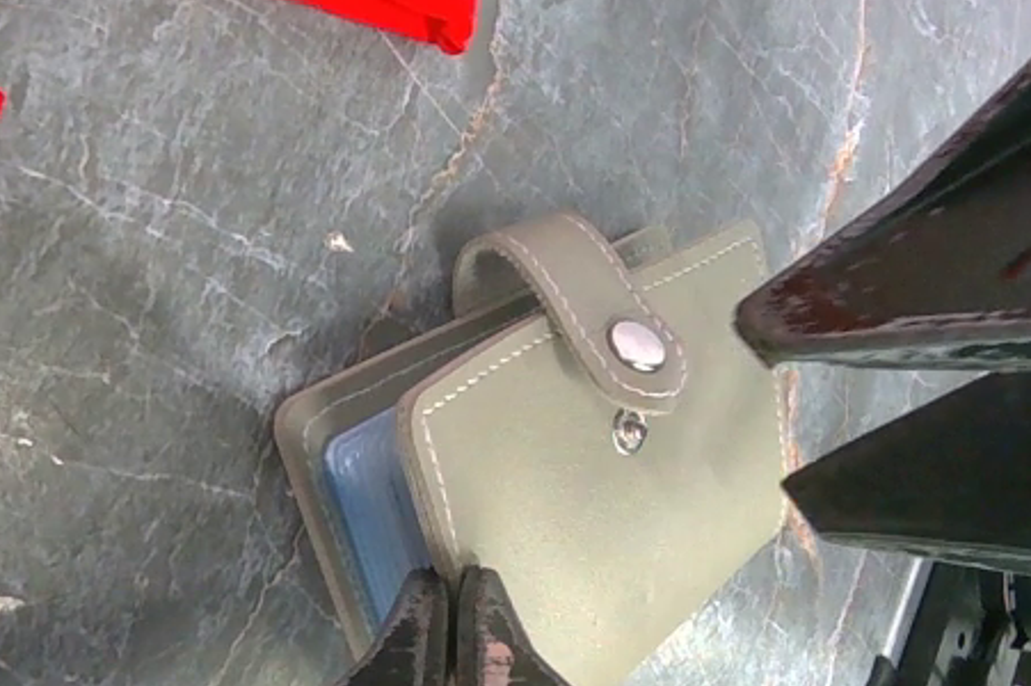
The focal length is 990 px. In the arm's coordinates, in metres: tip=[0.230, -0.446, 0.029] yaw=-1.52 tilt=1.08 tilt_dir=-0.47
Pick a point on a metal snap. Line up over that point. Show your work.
Metal snap: at (634, 341)
Spot straight below the gripper: (375, 577)
Error right in the image ≈ 0.023 m
Error up in the image ≈ 0.038 m
Image right, in the arm's axes = (cos(yaw), sin(yaw)) = (cos(-1.52), sin(-1.52)) = (0.051, -0.999)
Image up, in the arm's axes = (-sin(yaw), cos(yaw)) = (0.999, 0.051)
Move = error right × image right + error up × image up = 0.023 × (0.051, -0.999) + 0.038 × (0.999, 0.051) = (0.039, -0.021) m
Goal = tip + move = (0.230, -0.446) + (0.039, -0.021) = (0.269, -0.467) m
Distance to move = √(0.039² + (-0.021)²) = 0.044 m
Lined up before moving (within 0.02 m)? 0.044 ≥ 0.02, so no
